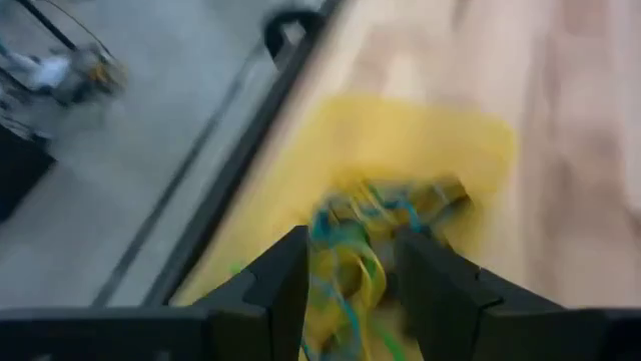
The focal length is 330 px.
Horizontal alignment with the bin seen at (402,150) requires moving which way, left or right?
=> right
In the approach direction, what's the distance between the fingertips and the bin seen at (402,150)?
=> approx. 12.4cm
